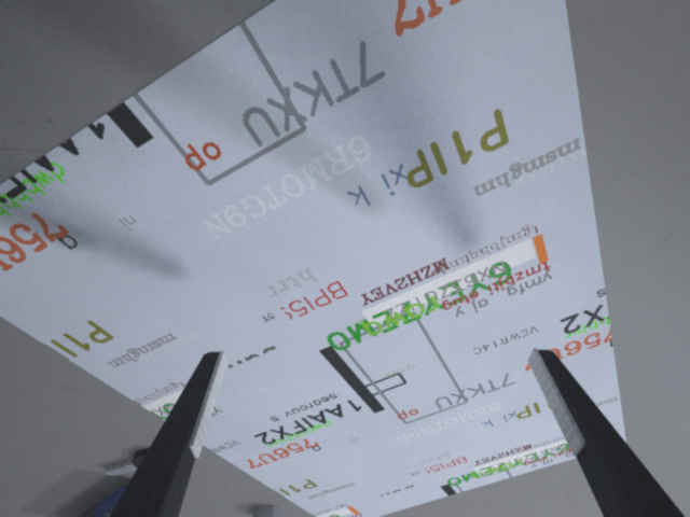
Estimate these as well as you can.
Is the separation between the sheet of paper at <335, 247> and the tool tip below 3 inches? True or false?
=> true
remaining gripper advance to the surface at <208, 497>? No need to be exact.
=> 1 inch
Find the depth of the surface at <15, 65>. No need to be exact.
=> 4 inches
